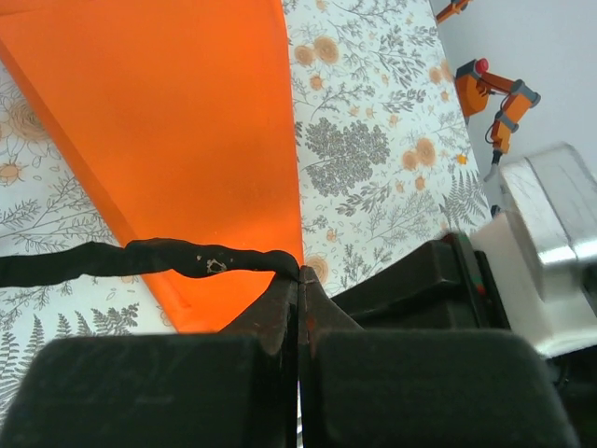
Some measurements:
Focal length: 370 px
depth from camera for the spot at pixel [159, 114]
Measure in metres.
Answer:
0.332 meters
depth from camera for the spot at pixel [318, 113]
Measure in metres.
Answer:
0.486 meters
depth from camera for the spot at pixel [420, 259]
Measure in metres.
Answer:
0.162 meters
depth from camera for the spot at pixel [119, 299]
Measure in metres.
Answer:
0.348 meters
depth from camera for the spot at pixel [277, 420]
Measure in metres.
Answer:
0.061 meters
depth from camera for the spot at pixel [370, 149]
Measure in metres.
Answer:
0.524 meters
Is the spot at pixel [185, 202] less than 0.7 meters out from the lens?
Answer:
yes
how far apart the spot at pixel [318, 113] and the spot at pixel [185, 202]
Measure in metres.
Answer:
0.234 meters
